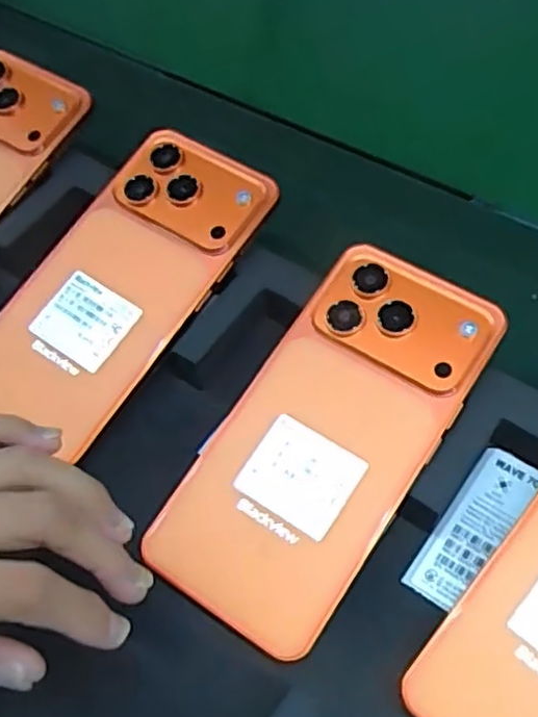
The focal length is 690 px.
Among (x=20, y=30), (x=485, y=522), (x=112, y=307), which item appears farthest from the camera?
(x=20, y=30)

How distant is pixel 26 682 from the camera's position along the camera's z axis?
190mm

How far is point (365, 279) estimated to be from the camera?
296mm

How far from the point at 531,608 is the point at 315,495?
8.5cm

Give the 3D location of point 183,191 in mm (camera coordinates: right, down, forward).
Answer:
(-40, -77, 329)

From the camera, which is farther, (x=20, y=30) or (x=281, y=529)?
(x=20, y=30)

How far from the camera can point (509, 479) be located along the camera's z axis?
11.13 inches

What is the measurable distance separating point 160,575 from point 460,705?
0.379ft

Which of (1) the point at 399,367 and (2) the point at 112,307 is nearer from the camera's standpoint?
(1) the point at 399,367

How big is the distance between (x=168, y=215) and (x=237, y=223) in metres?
0.035

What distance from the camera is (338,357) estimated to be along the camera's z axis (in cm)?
28.5

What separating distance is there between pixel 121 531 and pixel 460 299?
0.162 metres

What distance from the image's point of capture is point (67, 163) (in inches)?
14.14

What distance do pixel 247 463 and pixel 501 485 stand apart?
0.343 feet

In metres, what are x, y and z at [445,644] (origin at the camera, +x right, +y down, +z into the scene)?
(0.062, 0.100, 0.236)

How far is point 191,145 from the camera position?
0.343 m

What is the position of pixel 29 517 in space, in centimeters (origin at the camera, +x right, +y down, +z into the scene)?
(-6.9, 4.6, 19.7)

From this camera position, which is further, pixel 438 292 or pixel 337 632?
pixel 438 292

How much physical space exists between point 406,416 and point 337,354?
38mm

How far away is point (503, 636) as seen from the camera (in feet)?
0.769

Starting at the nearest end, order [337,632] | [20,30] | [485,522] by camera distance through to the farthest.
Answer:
1. [337,632]
2. [485,522]
3. [20,30]

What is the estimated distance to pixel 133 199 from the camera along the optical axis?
0.331m

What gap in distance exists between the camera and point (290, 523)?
0.258 m
